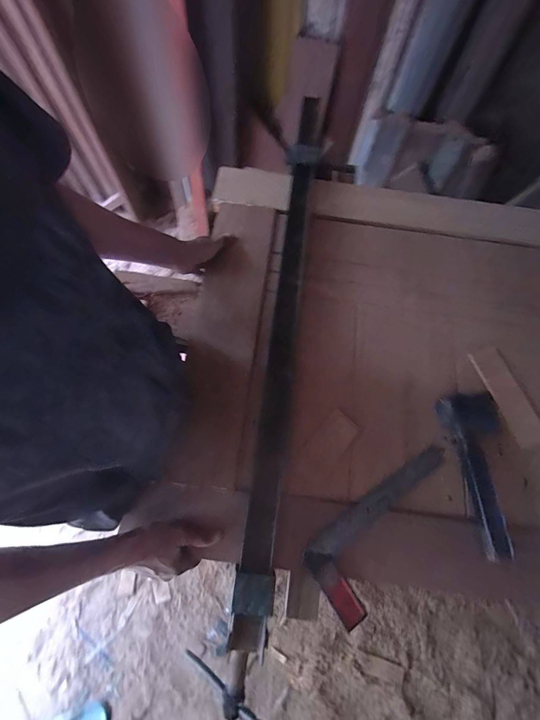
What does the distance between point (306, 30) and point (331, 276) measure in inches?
30.92

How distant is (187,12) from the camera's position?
727 mm

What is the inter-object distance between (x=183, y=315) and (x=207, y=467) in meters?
0.327

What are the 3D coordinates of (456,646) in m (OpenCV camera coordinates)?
(0.658, 1.009, 1.001)

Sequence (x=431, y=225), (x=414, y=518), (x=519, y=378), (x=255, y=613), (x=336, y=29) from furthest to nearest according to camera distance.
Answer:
(x=336, y=29)
(x=431, y=225)
(x=519, y=378)
(x=414, y=518)
(x=255, y=613)

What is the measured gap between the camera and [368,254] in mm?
813

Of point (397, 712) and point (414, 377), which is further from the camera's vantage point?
point (397, 712)

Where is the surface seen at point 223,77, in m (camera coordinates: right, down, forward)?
(-0.135, -0.822, 0.825)

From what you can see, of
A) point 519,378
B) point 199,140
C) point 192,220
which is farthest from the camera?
point 192,220

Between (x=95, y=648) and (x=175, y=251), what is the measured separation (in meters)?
1.393

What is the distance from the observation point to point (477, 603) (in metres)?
1.026

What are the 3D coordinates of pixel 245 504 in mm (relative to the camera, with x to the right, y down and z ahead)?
(-41, 241, 475)

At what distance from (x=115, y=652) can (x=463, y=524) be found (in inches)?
50.44

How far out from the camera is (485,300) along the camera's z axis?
561 millimetres

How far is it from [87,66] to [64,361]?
1123 mm

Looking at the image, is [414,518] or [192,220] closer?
[414,518]

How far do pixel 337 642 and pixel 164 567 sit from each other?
1.005 metres

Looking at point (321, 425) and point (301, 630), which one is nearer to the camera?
point (321, 425)

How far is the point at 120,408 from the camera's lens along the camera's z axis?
29.4 centimetres

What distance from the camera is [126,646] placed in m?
1.019

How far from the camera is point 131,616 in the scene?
3.440ft

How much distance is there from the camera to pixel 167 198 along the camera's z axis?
138.3cm

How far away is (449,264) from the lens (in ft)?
2.441
